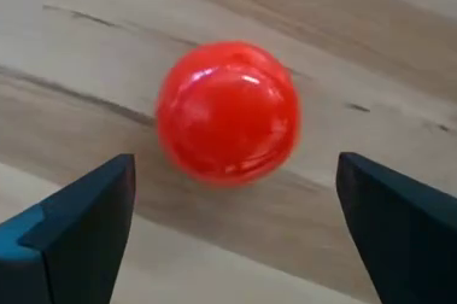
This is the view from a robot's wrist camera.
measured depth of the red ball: 13.9 cm
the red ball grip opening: 5.4 cm
